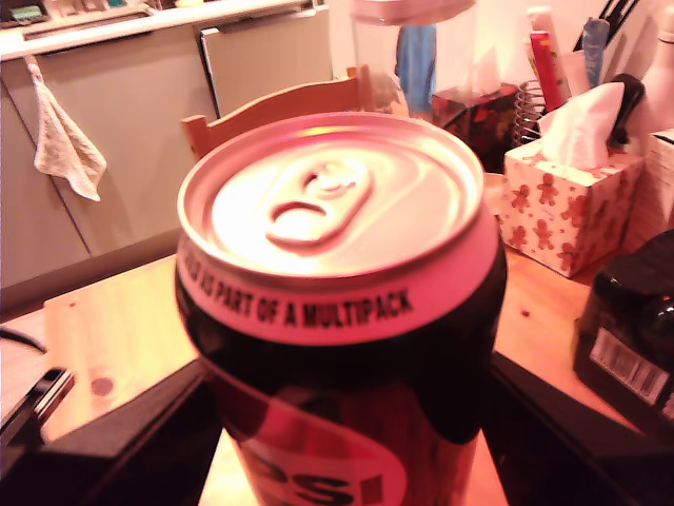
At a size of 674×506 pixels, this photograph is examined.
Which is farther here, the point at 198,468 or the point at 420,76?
the point at 420,76

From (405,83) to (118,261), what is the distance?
151.3 cm

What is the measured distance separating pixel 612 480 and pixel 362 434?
40 millimetres

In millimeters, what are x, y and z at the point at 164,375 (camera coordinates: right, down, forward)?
(-193, 129, 514)

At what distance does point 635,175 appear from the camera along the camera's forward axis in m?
0.530

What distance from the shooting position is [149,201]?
6.109ft

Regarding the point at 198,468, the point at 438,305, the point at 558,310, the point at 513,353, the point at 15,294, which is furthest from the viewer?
the point at 15,294

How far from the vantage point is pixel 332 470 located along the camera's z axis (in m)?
0.092

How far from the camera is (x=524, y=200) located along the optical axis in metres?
0.573

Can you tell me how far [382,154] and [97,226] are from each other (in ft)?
6.443

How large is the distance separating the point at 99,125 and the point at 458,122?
1.386 m

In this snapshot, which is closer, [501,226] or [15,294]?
[501,226]

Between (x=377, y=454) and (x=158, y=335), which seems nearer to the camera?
(x=377, y=454)

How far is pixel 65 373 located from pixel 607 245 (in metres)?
0.571

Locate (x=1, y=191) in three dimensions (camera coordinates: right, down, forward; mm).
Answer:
(-1150, -215, 1602)

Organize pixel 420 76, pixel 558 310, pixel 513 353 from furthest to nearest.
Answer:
pixel 420 76
pixel 558 310
pixel 513 353

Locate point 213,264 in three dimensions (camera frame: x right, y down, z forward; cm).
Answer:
(-2.1, 0.1, 7.7)

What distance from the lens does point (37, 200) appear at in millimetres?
1672

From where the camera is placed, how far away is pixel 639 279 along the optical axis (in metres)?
0.377

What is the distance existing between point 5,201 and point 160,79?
2.198 feet

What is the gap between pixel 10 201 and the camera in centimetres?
163.1

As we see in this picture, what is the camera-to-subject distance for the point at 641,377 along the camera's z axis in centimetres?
38.0

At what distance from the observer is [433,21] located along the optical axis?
58.9 centimetres
